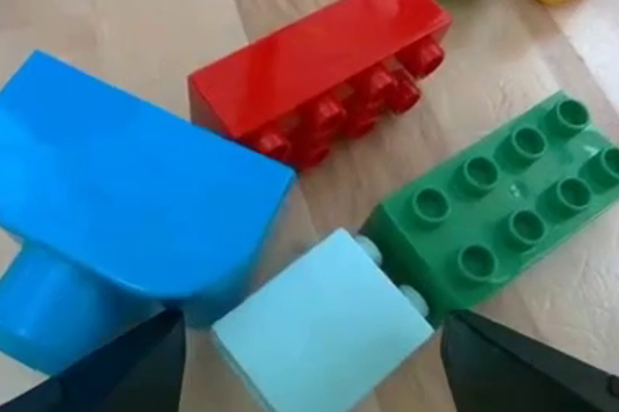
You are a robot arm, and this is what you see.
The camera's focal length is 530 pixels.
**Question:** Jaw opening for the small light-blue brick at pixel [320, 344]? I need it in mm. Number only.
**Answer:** 38

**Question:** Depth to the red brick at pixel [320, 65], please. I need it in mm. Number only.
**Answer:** 119

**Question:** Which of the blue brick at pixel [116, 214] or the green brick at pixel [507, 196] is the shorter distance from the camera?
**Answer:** blue brick

